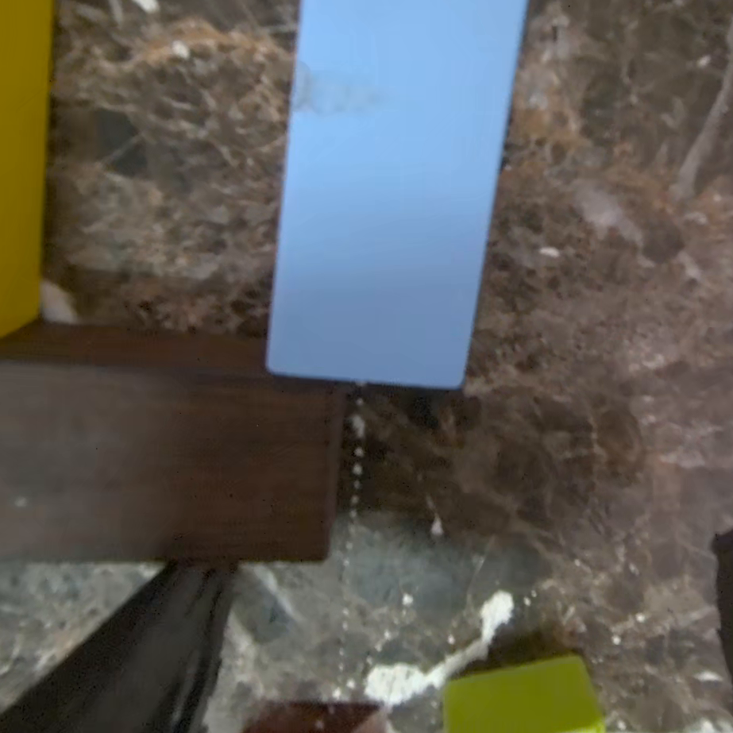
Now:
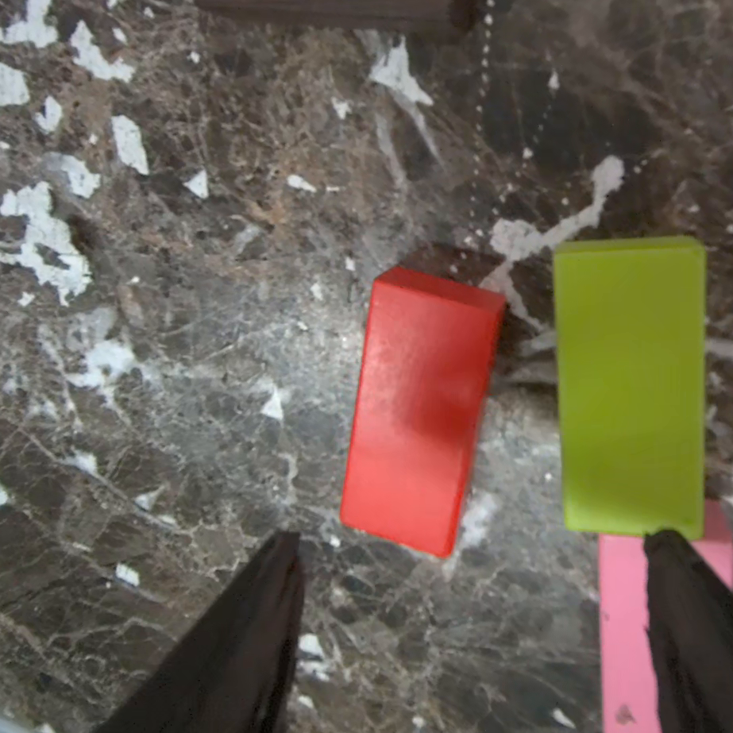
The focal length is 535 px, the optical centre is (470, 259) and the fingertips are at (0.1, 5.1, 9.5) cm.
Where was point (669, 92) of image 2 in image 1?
[559, 529]
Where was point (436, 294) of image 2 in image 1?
out of view
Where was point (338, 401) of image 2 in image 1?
out of view
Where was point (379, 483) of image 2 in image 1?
out of view
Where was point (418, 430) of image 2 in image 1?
out of view
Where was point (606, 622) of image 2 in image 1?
out of view
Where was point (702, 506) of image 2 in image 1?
out of view
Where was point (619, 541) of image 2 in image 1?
out of view
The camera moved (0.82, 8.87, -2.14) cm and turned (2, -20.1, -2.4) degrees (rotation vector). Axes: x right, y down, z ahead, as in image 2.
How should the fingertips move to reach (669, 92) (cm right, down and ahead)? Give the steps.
Same point in image 1: (559, 529)
Lens distortion: small
Without the rotation = (559, 529) rotated by (-2, 20.1, 2.4) degrees = (763, 599)
Parallax in y = 599 - 92 = 507 px
Pixels from centre = 599 - 259 = 340 px
Depth = (focal length * move down - pixels from centre * move ahead) / parallax = (535 * 8.87 - 340 * (-2.14)) / 507 = (4745.45 - (-727.6)) / 507 = 5473.05 / 507 = 10.8 cm
Right of the camera: about 4.0 cm
Down from the camera: about -3.1 cm
Offset = (right, down, depth) - fingertips = (4.0, -3.1, 10.8) - (0.1, 5.1, 9.5) = (3.9, -8.2, 1.3) cm
Is that point where the fingertips would close? no
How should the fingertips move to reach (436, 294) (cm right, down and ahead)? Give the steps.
Same point in image 1: out of view, so can't triangulate
Depth by eye: about 11.8 cm
Right of the camera = (x - centre x) * depth / focal length = (436 - 470) * 11.8 / 535 = -0.7 cm
Down from the camera = (y - centre y) * depth / focal length = (294 - 259) * 11.8 / 535 = 0.8 cm
Offset = (right, down, depth) - fingertips = (-0.7, 0.8, 11.8) - (0.1, 5.1, 9.5) = (-0.8, -4.3, 2.3) cm
Is that point where the fingertips would close? no
